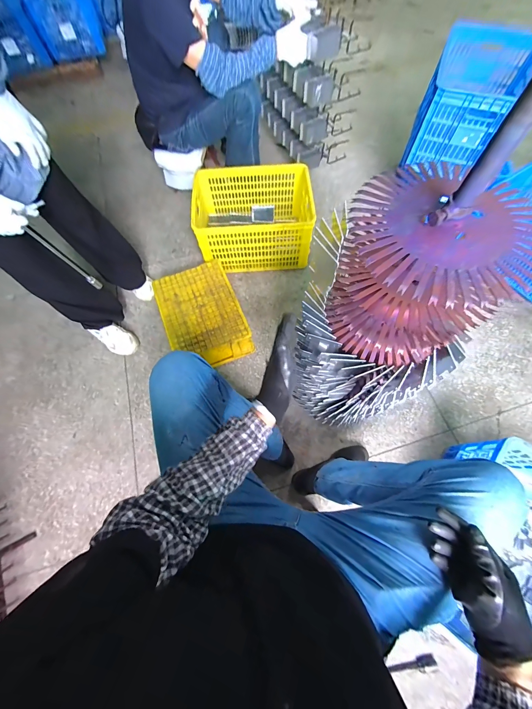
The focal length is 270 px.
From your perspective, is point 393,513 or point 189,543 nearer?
point 189,543

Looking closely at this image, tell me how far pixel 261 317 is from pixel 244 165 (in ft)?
2.03

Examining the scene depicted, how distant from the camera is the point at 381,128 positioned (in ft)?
3.90

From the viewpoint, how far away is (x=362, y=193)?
373 millimetres

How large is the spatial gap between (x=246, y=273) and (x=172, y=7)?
2.524 feet

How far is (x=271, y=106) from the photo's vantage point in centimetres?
120.4

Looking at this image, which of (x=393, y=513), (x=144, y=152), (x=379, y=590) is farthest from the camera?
(x=144, y=152)

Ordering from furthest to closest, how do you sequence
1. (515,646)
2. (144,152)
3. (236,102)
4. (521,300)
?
(144,152) → (521,300) → (236,102) → (515,646)

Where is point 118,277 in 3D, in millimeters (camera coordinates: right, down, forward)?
(-555, -290, 1014)

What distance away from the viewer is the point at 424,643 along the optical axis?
0.70 m

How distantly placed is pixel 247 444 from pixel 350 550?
26.1cm

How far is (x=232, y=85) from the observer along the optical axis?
0.88 meters

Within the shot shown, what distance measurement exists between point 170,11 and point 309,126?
20.90 inches

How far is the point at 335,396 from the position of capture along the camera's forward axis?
2.316ft

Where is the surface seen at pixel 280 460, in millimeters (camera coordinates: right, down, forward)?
(43, 318, 813)

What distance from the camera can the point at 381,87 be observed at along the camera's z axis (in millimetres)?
1348

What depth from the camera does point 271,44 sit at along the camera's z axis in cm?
83.4

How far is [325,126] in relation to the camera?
107.0cm

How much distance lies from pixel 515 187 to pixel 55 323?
6.133 feet

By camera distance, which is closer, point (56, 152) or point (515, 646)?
point (515, 646)

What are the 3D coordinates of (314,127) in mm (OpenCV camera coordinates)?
(188, -887, 1057)

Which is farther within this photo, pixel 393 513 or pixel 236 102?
pixel 236 102

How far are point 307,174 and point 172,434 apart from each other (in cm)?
102.9
